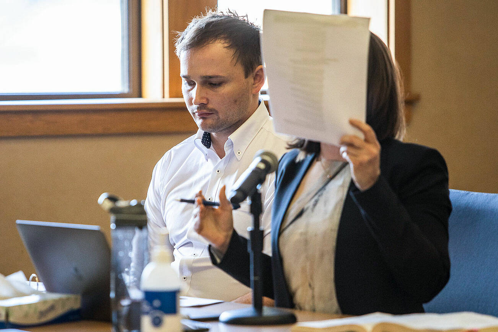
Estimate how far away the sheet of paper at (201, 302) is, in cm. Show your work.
Opposite edges: (179, 301), (224, 301)
Actual span parallel to the image plane ≈ 10.3 cm
Apparent span = 224 - 179 = 45 px
Focal length ≈ 2340 px
Depth = focal length * actual span / apparent span = 2340 * 10.3 / 45 = 535.6 cm
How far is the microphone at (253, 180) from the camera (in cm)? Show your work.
Opposite edges: (273, 152), (232, 204)
Actual span parallel to the image plane ≈ 14.1 cm
Apparent span = sqrt((273 - 232)^2 + (204 - 152)^2) = 66 px
Depth = focal length * actual span / apparent span = 2340 * 14.1 / 66 = 499.9 cm
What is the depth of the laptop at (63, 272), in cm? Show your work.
Opposite edges: (84, 224), (84, 318)
Actual span parallel to the image plane ≈ 20.5 cm
Apparent span = 318 - 224 = 94 px
Depth = focal length * actual span / apparent span = 2340 * 20.5 / 94 = 510.3 cm
